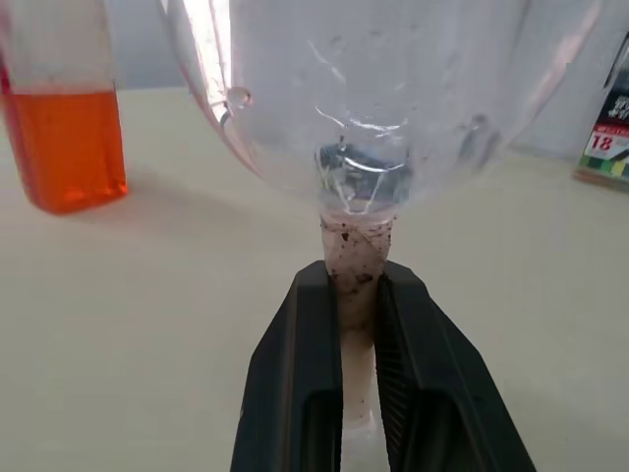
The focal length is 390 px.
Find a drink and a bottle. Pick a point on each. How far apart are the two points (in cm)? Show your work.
Drink: pixel (66, 138), depth ≈ 23.7 cm
Bottle: pixel (60, 105), depth ≈ 22.9 cm
Gap in the image plane ≈ 1.7 cm
Depth gap = 23.7 - 22.9 = 0.8 cm
Total distance = √(gap in the image plane² + depth gap²) = √(1.7² + 0.8²) = 1.9 cm
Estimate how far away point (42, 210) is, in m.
0.261
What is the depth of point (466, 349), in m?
0.066
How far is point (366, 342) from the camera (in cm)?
8.5
